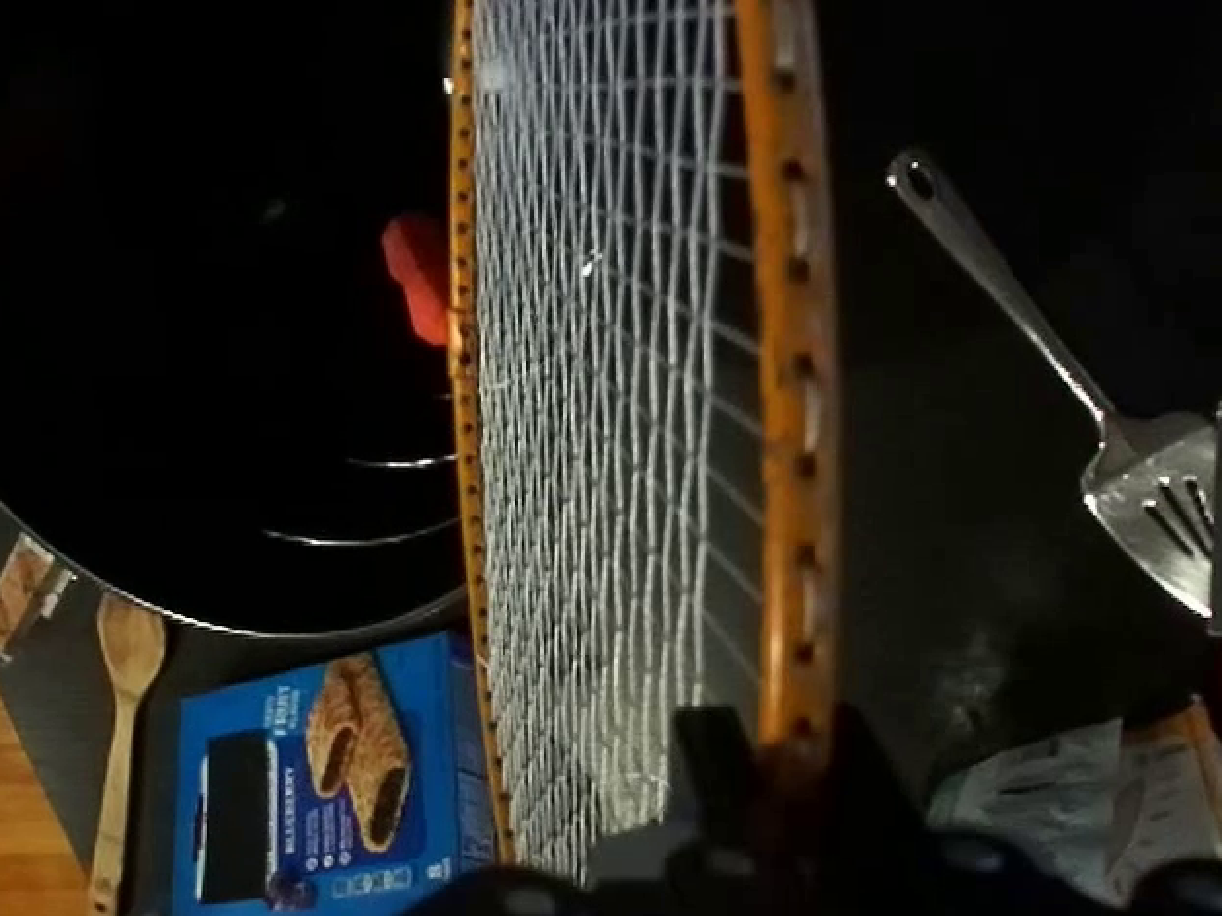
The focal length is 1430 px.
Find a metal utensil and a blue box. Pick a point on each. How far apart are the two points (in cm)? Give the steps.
Metal utensil: at (1145, 480), depth ≈ 66.2 cm
Blue box: at (330, 811), depth ≈ 81.2 cm
Gap across the image ≈ 43.3 cm
Depth gap = 81.2 − 66.2 = 15.0 cm
Distance = √(gap across the image² + depth gap²) = √(43.3² + 15.0²) = 45.8 cm
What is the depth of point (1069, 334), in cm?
65.0
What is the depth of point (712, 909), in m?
0.119
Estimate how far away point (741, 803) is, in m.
0.141
